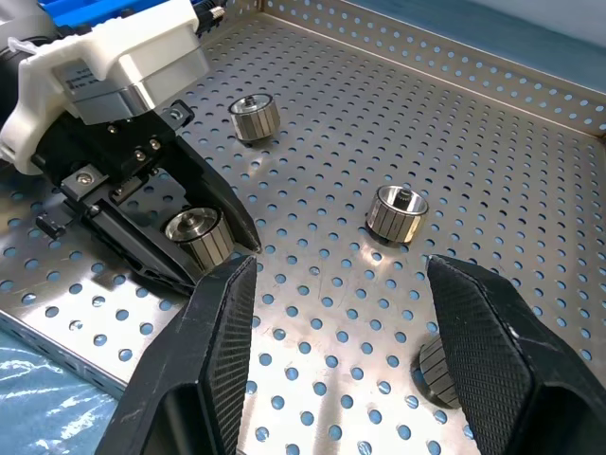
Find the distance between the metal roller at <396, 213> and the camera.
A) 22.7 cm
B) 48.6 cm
A) 22.7 cm
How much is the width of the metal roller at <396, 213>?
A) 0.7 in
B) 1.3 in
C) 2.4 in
B) 1.3 in
